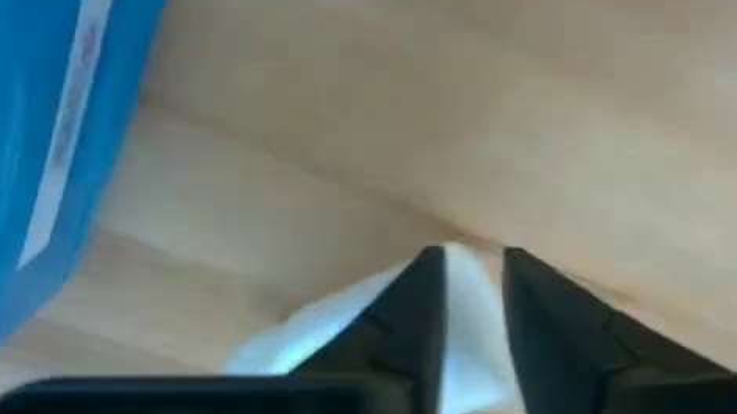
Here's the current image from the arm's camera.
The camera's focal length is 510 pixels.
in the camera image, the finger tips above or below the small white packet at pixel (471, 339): above
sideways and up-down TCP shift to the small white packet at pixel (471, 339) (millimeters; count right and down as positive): [+0, +39]
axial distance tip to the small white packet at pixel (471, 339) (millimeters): 30
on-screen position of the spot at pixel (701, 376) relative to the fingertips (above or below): below
